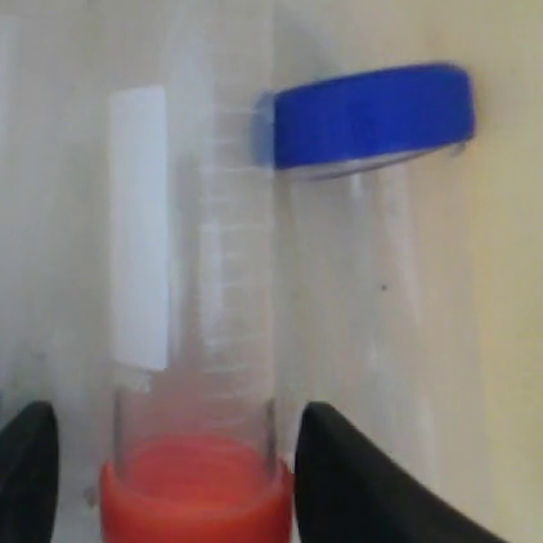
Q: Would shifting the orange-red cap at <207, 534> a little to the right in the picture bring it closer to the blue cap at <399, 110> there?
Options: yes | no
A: yes
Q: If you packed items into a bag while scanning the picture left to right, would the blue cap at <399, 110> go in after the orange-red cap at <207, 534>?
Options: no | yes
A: yes
